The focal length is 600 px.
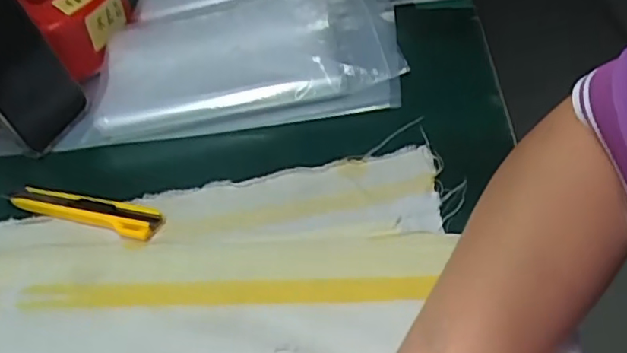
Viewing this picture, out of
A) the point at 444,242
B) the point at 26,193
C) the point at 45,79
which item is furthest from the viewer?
the point at 45,79

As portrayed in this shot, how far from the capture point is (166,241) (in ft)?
1.295

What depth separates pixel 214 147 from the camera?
0.500m

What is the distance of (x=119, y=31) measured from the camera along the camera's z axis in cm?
61.2

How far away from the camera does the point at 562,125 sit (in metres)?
0.301

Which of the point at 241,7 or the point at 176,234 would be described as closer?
the point at 176,234

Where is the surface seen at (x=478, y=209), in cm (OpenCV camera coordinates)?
(8.4, 1.7, 29.7)

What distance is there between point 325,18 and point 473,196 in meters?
0.241

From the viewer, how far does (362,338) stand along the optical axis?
11.90 inches

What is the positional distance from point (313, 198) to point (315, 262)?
0.059 m

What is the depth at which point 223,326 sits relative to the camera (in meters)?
0.329

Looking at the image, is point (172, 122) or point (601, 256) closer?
point (601, 256)

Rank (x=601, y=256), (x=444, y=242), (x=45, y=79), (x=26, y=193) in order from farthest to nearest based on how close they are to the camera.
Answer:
(x=45, y=79) > (x=26, y=193) > (x=444, y=242) > (x=601, y=256)

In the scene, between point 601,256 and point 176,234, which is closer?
point 601,256

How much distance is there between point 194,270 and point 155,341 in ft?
0.167

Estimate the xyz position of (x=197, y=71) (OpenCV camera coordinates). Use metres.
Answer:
(-0.091, -0.084, 0.531)

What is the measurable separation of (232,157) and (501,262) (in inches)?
11.47

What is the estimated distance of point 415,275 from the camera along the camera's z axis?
13.04 inches

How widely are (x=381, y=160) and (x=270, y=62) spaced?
0.144 meters

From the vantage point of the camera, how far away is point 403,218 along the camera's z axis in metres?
0.365

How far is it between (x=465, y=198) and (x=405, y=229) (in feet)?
0.146

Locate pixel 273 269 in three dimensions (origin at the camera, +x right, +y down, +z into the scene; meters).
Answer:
(-0.021, 0.055, 0.357)

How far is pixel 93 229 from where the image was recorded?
0.418 m
